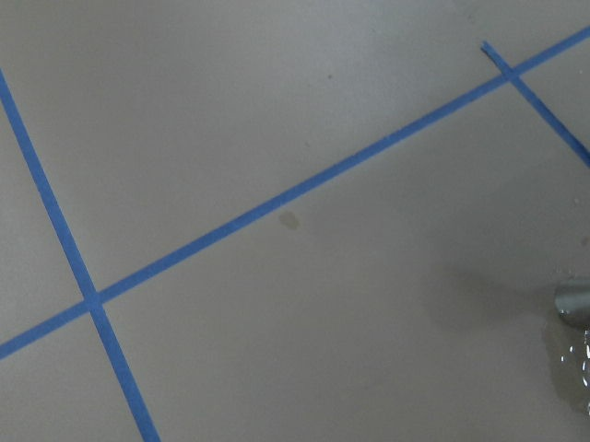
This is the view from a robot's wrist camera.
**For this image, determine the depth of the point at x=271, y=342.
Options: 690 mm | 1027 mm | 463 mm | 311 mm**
311 mm

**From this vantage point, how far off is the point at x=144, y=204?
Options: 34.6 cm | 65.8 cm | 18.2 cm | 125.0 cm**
34.6 cm

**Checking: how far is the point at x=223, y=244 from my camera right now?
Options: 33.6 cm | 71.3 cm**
33.6 cm

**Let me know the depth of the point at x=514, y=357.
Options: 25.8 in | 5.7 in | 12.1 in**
12.1 in

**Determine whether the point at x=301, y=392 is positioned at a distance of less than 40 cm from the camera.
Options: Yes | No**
Yes

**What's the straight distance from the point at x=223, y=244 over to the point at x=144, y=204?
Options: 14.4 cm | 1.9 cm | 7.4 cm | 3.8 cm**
7.4 cm

